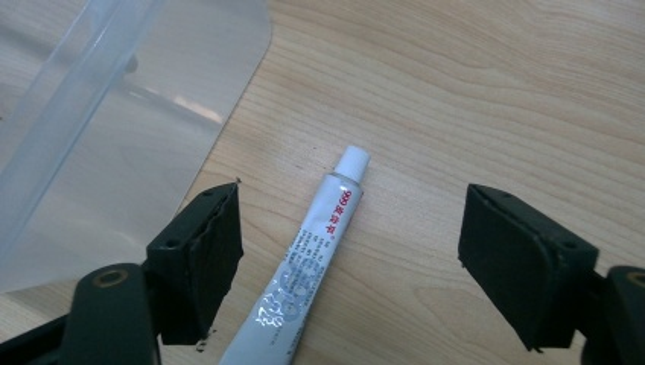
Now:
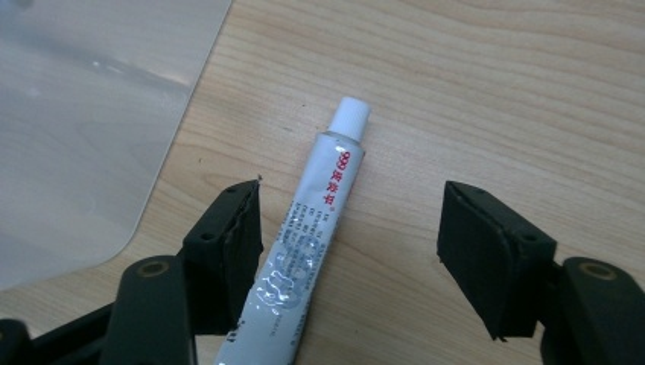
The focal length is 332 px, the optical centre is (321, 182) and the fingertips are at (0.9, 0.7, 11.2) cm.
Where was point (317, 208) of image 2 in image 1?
[320, 236]
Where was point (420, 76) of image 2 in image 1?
[413, 133]
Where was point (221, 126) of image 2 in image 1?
[242, 160]
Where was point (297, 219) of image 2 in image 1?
[302, 244]
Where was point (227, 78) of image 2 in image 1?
[252, 120]
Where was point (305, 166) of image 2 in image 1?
[312, 199]
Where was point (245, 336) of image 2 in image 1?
[246, 345]
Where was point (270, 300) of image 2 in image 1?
[272, 313]
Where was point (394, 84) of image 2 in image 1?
[391, 137]
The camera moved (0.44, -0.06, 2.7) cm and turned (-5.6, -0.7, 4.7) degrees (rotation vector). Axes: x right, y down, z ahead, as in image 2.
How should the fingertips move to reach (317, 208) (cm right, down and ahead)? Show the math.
Same point in image 1: (320, 236)
Lens distortion: small
Without the rotation = (320, 236) rotated by (5.6, 0.7, -4.7) degrees = (327, 203)
Parallax in x = 327 − 317 = 10 px
Pixels from centre = 327 − 321 = 6 px
Depth = (focal length × move right − pixels from centre × move ahead) / parallax = (332 × 0.44 − 6 × 2.7) / 10 = (146.08 − 16.2) / 10 = 129.88 / 10 = 13.0 cm
Right of the camera = (x − centre x) × depth / focal length = (317 − 321) × 13.0 / 332 = -0.2 cm
Down from the camera = (y − centre y) × depth / focal length = (208 − 182) × 13.0 / 332 = 1.0 cm
From the fingertips = (right, down, depth) − fingertips = (-0.2, 1.0, 13.0) − (0.9, 0.7, 11.2) = (-1.1, 0.3, 1.8) cm
Would the fingertips close on that exact spot? no
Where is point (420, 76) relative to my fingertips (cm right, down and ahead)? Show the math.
Same point in image 1: (413, 133)
Lens distortion: small
Without the rotation = (413, 133) rotated by (5.6, 0.7, -4.7) degrees = (414, 91)
Parallax in y = 91 − 76 = 15 px
Pixels from centre = 91 − 182 = -91 px
Depth = (focal length × move down − pixels from centre × move ahead) / parallax = (332 × (-0.06) − (-91) × 2.7) / 15 = (-19.92 − (-245.7)) / 15 = 225.78 / 15 = 15.1 cm
Right of the camera = (x − centre x) × depth / focal length = (420 − 321) × 15.1 / 332 = 4.5 cm
Down from the camera = (y − centre y) × depth / focal length = (76 − 182) × 15.1 / 332 = -4.8 cm
From the fingertips = (right, down, depth) − fingertips = (4.5, -4.8, 15.1) − (0.9, 0.7, 11.2) = (3.6, -5.5, 3.9) cm
Would the fingertips close on that exact spot? no
